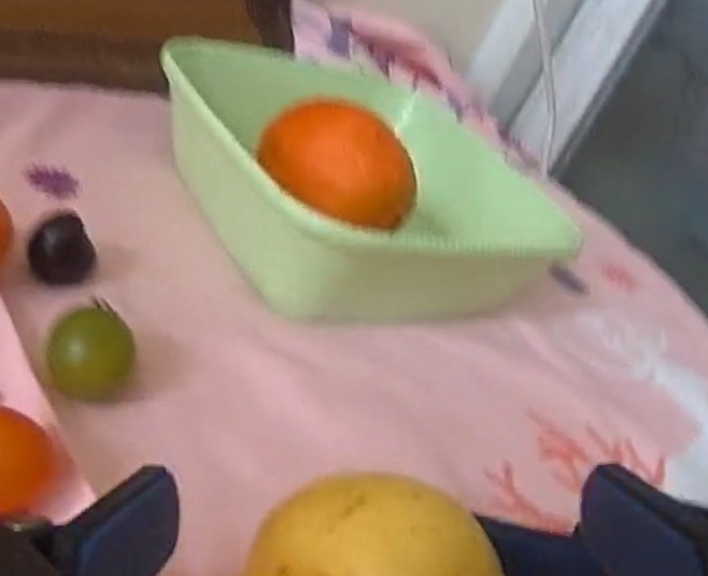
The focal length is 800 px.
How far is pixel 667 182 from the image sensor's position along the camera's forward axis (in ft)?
2.086

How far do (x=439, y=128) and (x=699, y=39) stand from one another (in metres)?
0.302

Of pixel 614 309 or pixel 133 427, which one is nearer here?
pixel 133 427

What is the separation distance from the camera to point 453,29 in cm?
70.9

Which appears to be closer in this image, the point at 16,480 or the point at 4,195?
the point at 16,480

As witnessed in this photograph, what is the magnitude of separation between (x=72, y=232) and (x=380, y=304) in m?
0.126

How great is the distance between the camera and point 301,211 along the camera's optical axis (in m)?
0.274

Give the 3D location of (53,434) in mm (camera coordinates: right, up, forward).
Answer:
(-85, -41, 212)

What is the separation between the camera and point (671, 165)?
630mm

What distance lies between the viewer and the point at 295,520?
0.174 metres

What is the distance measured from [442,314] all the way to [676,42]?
16.05 inches

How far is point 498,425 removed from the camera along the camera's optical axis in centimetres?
31.6

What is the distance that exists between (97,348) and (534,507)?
0.546 ft

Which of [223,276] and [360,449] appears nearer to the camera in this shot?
[360,449]

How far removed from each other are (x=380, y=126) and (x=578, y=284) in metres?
0.191

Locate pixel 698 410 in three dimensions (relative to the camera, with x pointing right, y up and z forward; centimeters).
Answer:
(18.7, -6.7, 40.4)

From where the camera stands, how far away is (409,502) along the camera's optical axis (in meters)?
0.172

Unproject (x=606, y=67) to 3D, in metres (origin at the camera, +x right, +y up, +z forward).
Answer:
(0.218, 0.192, 0.655)

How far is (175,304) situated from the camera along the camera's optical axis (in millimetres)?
293

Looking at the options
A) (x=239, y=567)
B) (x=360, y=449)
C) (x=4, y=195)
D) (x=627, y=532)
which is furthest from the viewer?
(x=4, y=195)

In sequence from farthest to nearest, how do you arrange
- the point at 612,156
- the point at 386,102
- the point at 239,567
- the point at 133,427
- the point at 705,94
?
the point at 612,156 → the point at 705,94 → the point at 386,102 → the point at 133,427 → the point at 239,567

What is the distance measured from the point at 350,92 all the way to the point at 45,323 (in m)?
0.244

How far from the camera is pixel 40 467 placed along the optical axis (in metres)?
0.188
